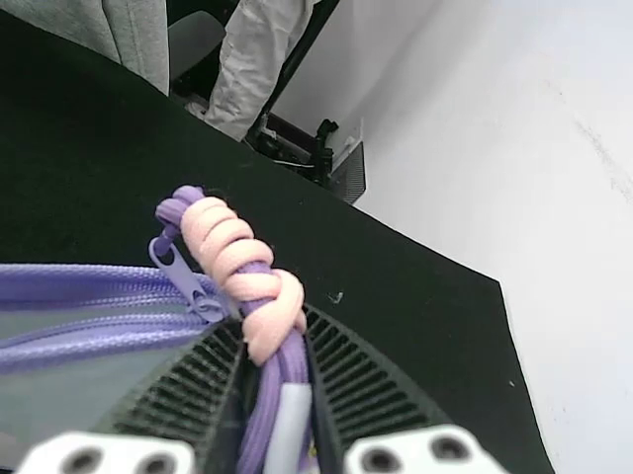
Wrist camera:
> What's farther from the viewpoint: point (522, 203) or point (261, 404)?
Point (522, 203) is the farther one.
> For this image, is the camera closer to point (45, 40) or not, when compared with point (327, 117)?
Yes.
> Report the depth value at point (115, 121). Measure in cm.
Somewhere near 47.8 cm.
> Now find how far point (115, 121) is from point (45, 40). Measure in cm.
I'd say 13.2 cm.
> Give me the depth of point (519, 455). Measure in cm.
About 49.4 cm.
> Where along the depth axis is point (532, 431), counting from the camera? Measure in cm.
Approximately 53.4 cm.
